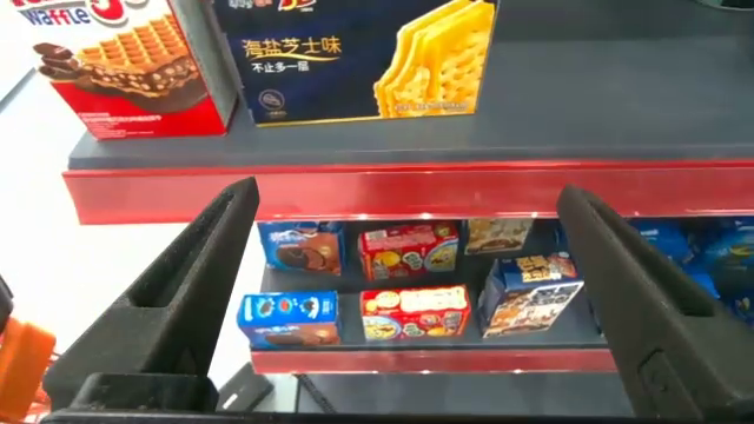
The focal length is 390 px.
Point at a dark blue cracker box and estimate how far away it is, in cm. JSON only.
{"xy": [286, 319], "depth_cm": 49.7}
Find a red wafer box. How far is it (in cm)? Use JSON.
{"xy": [130, 52], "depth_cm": 20.5}
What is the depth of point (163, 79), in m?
0.221
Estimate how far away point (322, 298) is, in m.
0.510
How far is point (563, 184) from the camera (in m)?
0.254
